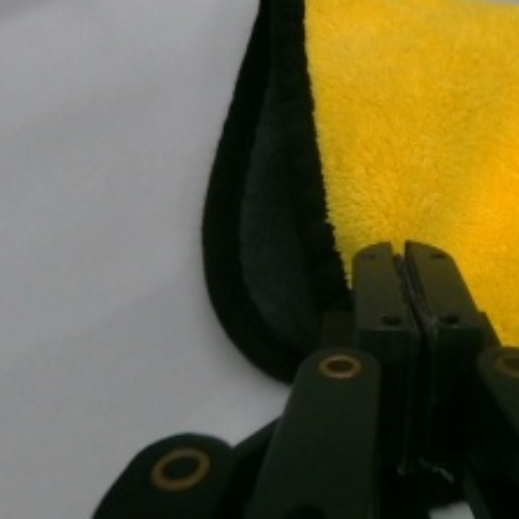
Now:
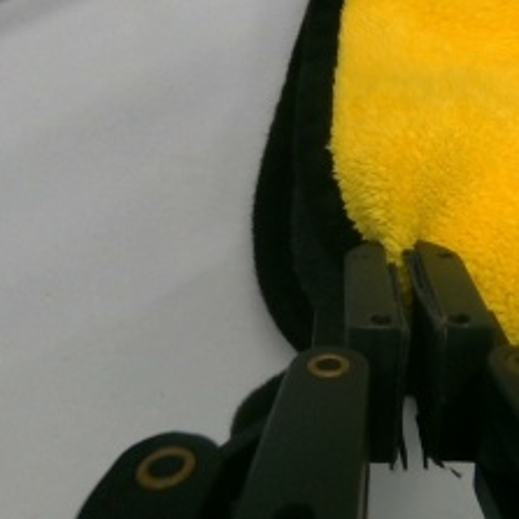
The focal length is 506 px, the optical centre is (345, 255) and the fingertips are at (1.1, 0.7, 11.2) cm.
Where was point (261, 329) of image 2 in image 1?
[212, 340]
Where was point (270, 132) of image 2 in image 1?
[217, 147]
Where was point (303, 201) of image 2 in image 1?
[253, 213]
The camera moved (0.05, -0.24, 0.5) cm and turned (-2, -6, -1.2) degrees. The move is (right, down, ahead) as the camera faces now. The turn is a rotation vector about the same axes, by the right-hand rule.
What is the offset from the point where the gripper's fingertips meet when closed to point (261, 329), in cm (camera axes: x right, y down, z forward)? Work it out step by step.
Same point in image 1: (212, 340)
Lens distortion: small
With the camera's turn undone = (212, 340) rotated by (2, 6, 1.2) degrees = (266, 318)
Parallax in y = 318 - 329 = -11 px
Pixels from centre = 318 - 255 = 63 px
Depth = (focal length * move down - pixels from centre * move ahead) / parallax = (506 * (-0.24) - 63 * 0.5) / (-11) = (-121.44 - 31.5) / (-11) = -152.94 / (-11) = 13.9 cm
Right of the camera = (x - centre x) * depth / focal length = (261 - 345) * 13.9 / 506 = -2.3 cm
Down from the camera = (y - centre y) * depth / focal length = (329 - 255) * 13.9 / 506 = 2.0 cm
From the fingertips = (right, down, depth) - fingertips = (-2.3, 2.0, 13.9) - (1.1, 0.7, 11.2) = (-3.4, 1.3, 2.7) cm
Would closing now pinch that exact spot? no
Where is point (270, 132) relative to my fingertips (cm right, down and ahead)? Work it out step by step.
Same point in image 1: (217, 147)
Lens distortion: small
With the camera's turn undone = (217, 147) rotated by (2, 6, 1.2) degrees = (274, 129)
Parallax in x = 274 - 270 = 4 px, too small to triangulate
Depth: about 15.1 cm
Right of the camera = (x - centre x) * depth / focal length = (270 - 345) * 15.1 / 506 = -2.2 cm
Down from the camera = (y - centre y) * depth / focal length = (132 - 255) * 15.1 / 506 = -3.7 cm
From the fingertips = (right, down, depth) - fingertips = (-2.2, -3.7, 15.1) - (1.1, 0.7, 11.2) = (-3.3, -4.4, 3.9) cm
Would closing now pinch that exact spot? no
